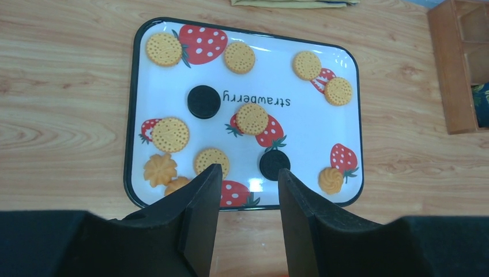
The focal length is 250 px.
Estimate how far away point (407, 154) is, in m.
0.45
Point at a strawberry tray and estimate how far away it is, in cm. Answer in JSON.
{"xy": [311, 133], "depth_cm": 39.9}
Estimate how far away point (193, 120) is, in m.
0.35
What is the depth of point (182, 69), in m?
0.35
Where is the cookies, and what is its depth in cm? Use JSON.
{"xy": [252, 118], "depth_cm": 36.7}
